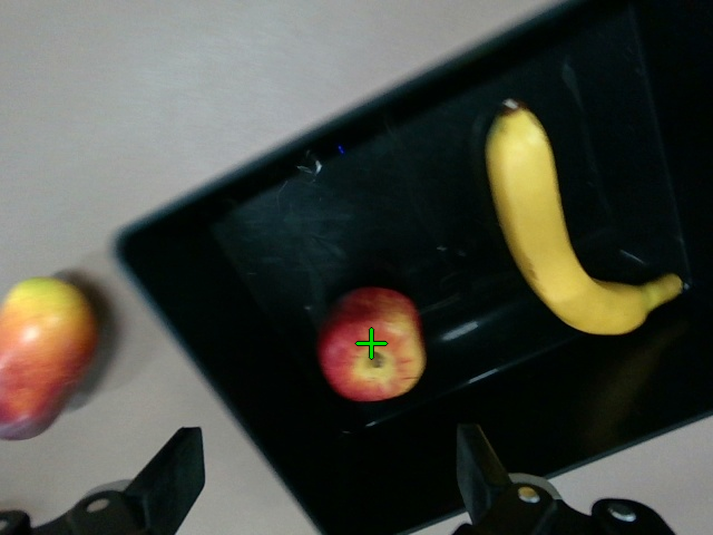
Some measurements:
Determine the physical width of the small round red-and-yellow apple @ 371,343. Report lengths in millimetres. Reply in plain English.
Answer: It measures about 66mm.
